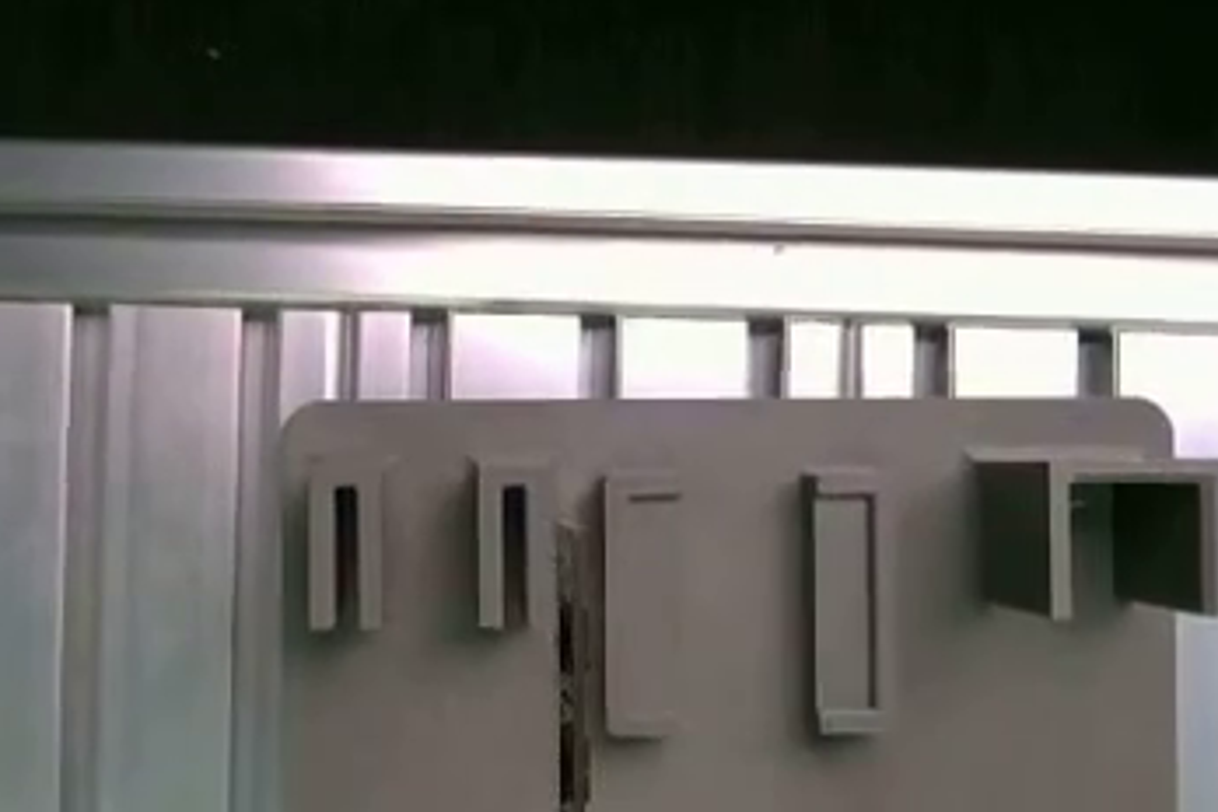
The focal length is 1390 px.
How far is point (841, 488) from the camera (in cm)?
30.9
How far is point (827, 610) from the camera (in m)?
0.310
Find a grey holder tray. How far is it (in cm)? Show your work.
Position in the image: (887, 687)
Edge pixels: (288, 799), (1174, 799)
Apparent size = 1174 - 288 = 886 px
True size ~ 20.5 cm
Distance from the camera = focal length * true size / apparent size = 1390 * 20.5 / 886 = 32.2 cm
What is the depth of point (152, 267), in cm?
32.3
